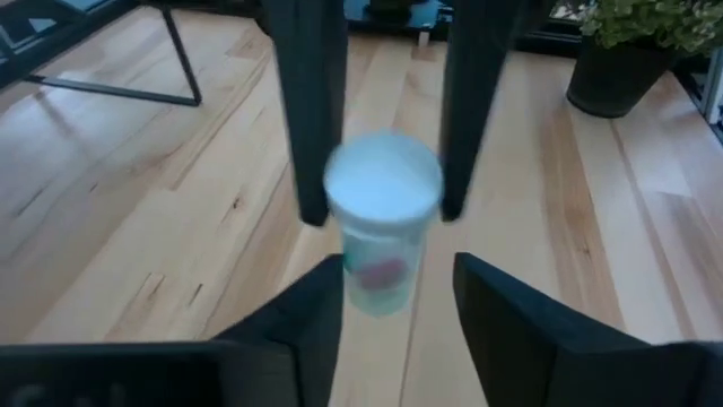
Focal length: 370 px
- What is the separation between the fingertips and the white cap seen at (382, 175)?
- 4.0 cm
